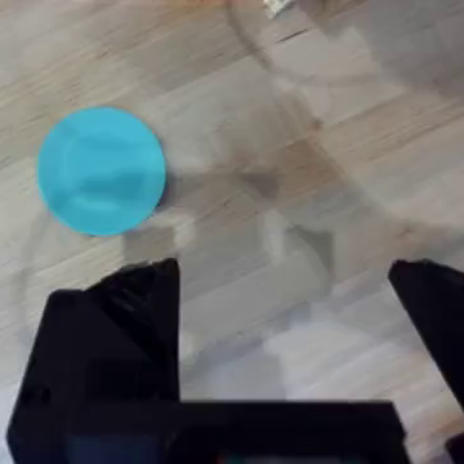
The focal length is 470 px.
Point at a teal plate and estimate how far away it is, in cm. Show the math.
Location: (101, 169)
Edge pixels: (36, 172), (165, 172)
Size in pixels = 165 - 36 = 129 px
Physical size ≈ 11.5 cm
Distance = focal length · physical size / size in pixels = 470 · 11.5 / 129 = 41.9 cm
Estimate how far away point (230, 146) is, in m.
0.432
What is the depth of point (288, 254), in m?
0.436
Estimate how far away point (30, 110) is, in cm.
42.5
